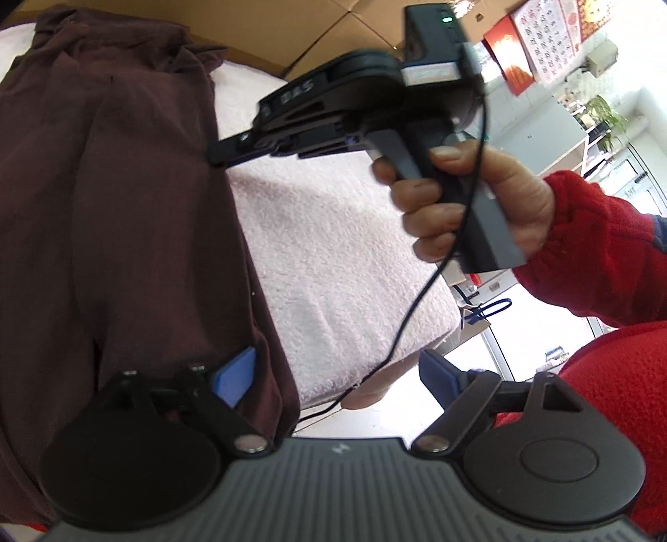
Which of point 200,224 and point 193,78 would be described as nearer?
point 200,224

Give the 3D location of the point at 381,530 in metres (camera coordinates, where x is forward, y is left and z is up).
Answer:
(0.036, -0.006, -0.040)

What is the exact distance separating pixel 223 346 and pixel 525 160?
1.082m

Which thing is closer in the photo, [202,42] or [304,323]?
[304,323]

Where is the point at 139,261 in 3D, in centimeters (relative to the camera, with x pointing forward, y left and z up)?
(12.2, 9.7, 0.6)

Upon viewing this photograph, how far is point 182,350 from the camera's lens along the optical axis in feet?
0.399

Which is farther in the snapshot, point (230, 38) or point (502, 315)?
point (502, 315)

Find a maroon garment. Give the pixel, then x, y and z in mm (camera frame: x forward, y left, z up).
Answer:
(124,188), at (132, 119, 47)

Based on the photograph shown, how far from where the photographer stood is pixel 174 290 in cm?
13.3

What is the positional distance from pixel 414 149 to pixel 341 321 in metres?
0.125

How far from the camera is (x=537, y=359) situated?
188.6 centimetres

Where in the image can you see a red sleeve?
(604, 250)

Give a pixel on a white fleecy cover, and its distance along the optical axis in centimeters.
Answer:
[325,250], 24.9 centimeters

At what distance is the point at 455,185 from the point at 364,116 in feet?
0.203

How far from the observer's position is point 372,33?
38.7 cm

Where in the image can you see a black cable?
[416,300]

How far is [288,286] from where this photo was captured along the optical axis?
0.664 ft

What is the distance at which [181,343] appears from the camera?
4.82 inches

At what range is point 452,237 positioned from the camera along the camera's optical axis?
165 mm

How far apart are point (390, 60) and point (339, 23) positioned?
358 millimetres

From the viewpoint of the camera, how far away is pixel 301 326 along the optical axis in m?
0.192
